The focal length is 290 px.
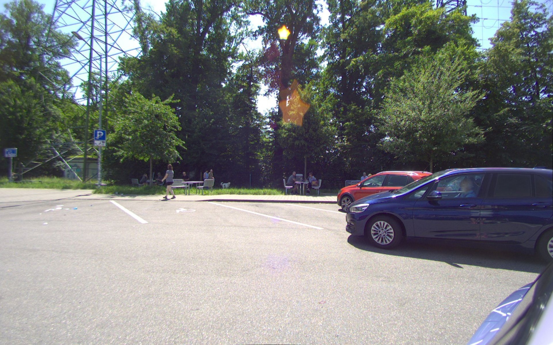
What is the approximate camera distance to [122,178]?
1188 inches

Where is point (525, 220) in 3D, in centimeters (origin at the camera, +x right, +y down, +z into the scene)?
(413, 80, 467)

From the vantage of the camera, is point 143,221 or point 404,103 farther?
point 404,103

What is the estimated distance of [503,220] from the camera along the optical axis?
477cm

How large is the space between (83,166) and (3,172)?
18.8 meters

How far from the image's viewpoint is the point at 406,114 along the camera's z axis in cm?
1654

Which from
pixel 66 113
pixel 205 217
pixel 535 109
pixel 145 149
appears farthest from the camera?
pixel 66 113

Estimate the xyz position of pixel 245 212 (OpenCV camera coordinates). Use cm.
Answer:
(-95, 144, 990)

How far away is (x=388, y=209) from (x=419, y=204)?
1.76 ft

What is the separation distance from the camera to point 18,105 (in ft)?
85.9

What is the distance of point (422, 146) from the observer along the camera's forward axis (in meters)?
17.2

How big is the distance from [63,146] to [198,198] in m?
39.5

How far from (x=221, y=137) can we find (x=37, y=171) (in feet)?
109

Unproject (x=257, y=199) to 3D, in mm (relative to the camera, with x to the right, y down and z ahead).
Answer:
(-728, 1322, 13184)

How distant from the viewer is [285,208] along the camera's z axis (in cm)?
1104

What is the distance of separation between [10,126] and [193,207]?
26.7m

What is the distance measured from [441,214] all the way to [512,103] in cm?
2230

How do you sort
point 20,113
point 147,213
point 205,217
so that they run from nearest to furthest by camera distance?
point 205,217 → point 147,213 → point 20,113

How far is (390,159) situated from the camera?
78.5 ft

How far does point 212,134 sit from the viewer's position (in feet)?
90.0

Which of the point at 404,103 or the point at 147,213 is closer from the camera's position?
the point at 147,213

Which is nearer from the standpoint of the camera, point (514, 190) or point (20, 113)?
point (514, 190)

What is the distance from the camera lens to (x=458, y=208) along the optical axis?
5037 millimetres
